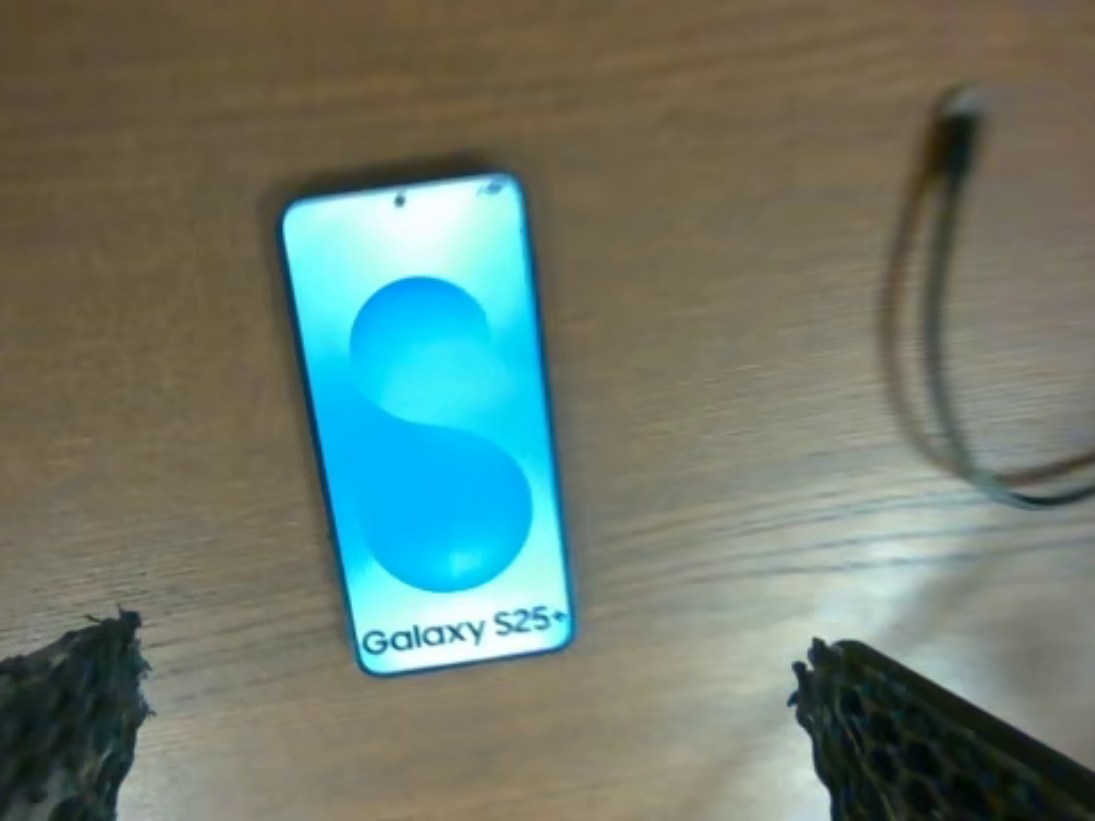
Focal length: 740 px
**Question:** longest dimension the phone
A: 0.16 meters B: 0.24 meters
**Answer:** A

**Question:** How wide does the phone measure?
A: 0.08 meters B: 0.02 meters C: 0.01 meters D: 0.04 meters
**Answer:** A

